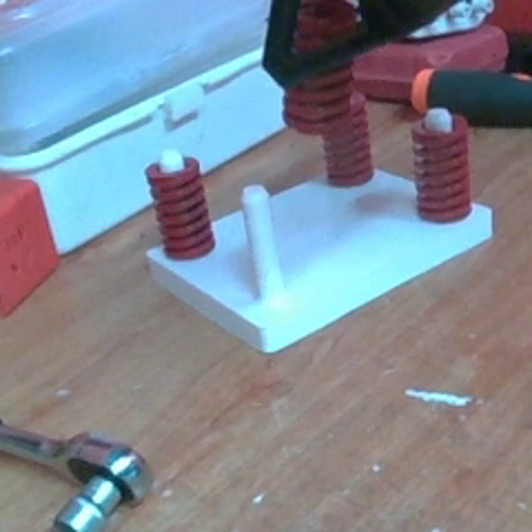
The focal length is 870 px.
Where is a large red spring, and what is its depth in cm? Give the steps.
Pixel: (178, 191)
Edge pixels: (170, 155), (193, 259)
Size in the image = sqrt((193 - 170)^2 + (259 - 155)^2) = 107 px
True size: about 5.9 cm
Depth = focal length * true size / size in the image = 870 * 5.9 / 107 = 48.0 cm
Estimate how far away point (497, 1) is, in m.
0.779
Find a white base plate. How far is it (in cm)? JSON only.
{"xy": [351, 242], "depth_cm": 47.2}
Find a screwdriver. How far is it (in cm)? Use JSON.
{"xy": [488, 98], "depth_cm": 61.2}
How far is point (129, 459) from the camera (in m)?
0.327
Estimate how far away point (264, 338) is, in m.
0.412
